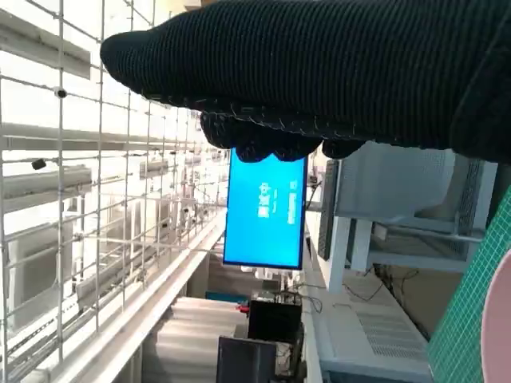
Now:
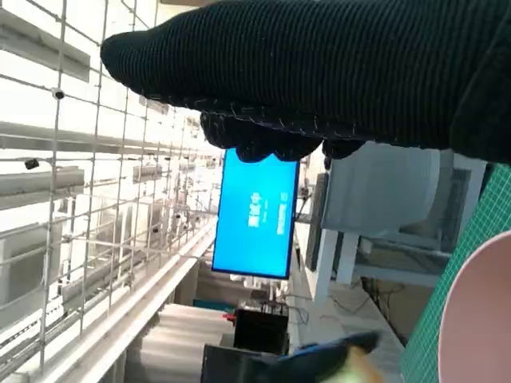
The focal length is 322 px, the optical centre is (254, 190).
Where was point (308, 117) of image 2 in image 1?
on the gripper
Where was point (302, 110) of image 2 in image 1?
on the gripper
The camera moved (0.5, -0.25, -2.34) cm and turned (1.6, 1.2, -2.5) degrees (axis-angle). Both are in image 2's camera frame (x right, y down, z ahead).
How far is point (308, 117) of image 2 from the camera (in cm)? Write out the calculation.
Match in image 1: it moves with the camera, so can't triangulate
Estimated depth ≈ 6.7 cm
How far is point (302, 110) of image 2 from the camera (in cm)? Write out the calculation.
Match in image 1: it moves with the camera, so can't triangulate
Estimated depth ≈ 6.7 cm
